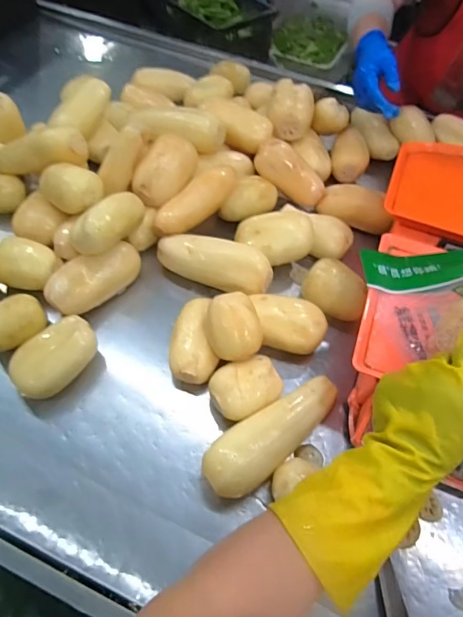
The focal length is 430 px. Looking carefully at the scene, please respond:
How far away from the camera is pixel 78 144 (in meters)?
0.678

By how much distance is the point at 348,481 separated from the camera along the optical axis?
341mm

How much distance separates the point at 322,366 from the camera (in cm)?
63.7

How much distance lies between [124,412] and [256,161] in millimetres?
473

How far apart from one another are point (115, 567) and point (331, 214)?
61.9 cm

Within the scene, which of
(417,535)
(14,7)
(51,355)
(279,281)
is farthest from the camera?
(14,7)

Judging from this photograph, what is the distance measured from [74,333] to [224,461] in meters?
0.268

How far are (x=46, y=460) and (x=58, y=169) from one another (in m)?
0.415

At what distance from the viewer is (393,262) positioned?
1.938 ft

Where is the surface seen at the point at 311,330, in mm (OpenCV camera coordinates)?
(113, 31, 606)

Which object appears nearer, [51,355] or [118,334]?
[51,355]

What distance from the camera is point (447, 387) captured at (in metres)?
0.350

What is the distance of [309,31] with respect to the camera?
2.006 metres

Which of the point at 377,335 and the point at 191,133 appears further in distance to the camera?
the point at 191,133

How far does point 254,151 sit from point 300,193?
0.372 ft

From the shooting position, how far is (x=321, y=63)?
72.77 inches

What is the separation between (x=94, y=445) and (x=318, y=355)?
13.39 inches

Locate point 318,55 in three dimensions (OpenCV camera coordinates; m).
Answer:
(0.386, -1.121, 1.895)

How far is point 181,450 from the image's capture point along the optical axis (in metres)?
0.560

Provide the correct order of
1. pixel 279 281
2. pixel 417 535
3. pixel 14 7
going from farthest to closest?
pixel 14 7, pixel 279 281, pixel 417 535

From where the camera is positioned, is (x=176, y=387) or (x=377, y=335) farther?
(x=176, y=387)

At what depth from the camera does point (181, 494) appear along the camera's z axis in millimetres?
532

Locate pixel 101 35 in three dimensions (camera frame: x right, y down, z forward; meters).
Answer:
(-0.315, -0.663, 1.042)
